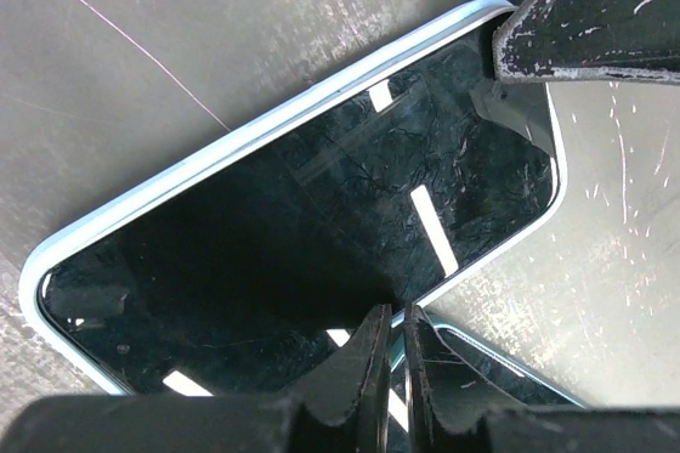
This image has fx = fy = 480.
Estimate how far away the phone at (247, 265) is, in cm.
13.5
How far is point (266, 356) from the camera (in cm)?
13.9
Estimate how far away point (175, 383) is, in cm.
13.0
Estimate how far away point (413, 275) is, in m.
0.153
